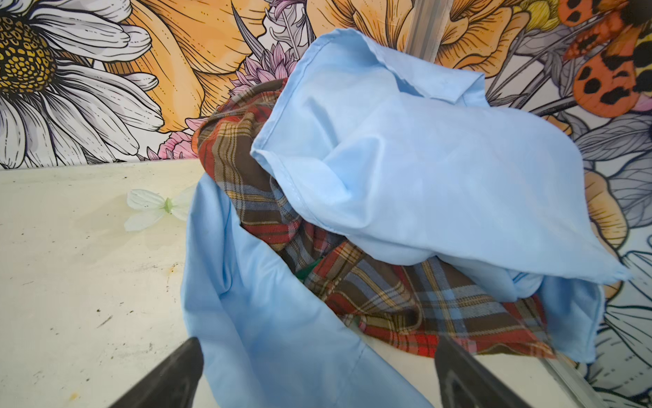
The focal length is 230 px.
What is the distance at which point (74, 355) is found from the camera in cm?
16.9

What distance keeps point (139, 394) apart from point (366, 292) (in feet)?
0.483

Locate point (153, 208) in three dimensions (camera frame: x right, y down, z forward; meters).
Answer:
(-0.223, 0.006, 0.295)

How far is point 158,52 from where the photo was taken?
1.069 feet

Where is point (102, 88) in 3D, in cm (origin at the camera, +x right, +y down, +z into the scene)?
(-31.9, -15.3, 33.0)

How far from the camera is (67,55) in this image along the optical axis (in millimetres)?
302

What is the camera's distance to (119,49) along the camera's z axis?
31.3cm

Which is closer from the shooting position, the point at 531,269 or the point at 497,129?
the point at 531,269

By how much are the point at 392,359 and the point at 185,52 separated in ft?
1.418

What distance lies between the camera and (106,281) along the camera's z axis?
215mm

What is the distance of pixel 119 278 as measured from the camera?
219mm

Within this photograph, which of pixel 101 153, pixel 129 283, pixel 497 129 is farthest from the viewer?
pixel 101 153

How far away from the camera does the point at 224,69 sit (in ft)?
1.177

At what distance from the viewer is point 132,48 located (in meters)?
0.316

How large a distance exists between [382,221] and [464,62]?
0.323 meters

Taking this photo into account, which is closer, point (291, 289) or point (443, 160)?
point (443, 160)

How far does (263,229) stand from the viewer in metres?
0.211

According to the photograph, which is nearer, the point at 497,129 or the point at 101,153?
the point at 497,129

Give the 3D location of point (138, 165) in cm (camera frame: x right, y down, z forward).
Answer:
(-29.2, -5.5, 35.8)

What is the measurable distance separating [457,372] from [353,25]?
428mm

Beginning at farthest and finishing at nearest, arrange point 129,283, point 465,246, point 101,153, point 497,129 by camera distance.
point 101,153, point 129,283, point 497,129, point 465,246

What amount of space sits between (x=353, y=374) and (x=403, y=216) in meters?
0.106

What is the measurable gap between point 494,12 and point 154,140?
20.12 inches
